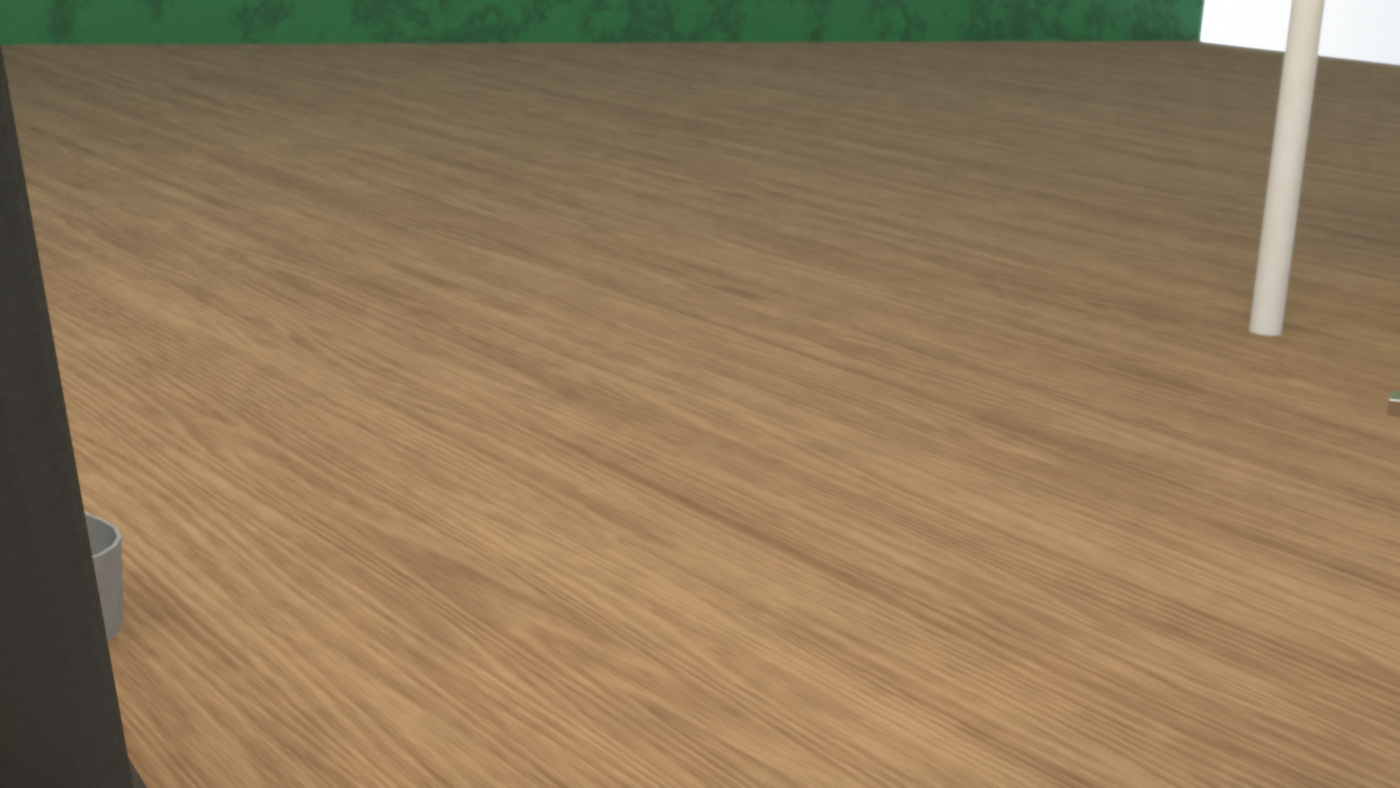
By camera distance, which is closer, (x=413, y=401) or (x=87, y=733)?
(x=87, y=733)

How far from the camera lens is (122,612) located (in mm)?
934

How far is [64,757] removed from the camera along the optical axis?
0.381 metres

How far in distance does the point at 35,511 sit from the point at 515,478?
0.829 metres

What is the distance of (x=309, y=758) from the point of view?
807 mm

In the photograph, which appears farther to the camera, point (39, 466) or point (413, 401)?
point (413, 401)

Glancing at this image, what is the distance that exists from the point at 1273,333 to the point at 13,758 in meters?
1.499

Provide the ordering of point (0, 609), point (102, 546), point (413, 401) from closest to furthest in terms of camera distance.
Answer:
point (0, 609), point (102, 546), point (413, 401)

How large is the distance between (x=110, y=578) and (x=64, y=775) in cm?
55.2

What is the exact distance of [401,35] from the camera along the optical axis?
411.3cm

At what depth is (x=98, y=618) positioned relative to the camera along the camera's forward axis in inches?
15.52

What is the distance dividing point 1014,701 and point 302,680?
327 millimetres

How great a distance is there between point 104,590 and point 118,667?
4.1cm

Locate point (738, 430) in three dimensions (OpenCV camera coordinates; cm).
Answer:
(2.6, 2.5, 132.8)

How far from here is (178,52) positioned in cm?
367.0

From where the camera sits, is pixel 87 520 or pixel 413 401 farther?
pixel 413 401

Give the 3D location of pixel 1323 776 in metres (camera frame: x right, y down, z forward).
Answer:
(0.270, 0.166, 0.843)

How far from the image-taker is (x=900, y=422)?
4.499 feet

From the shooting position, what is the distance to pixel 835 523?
1.144 m

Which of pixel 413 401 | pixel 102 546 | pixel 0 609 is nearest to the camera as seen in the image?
pixel 0 609

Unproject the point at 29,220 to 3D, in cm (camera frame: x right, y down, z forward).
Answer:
(-12.8, -3.3, 37.1)

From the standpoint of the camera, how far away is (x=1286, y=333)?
1735mm

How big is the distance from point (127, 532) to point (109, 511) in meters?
0.039
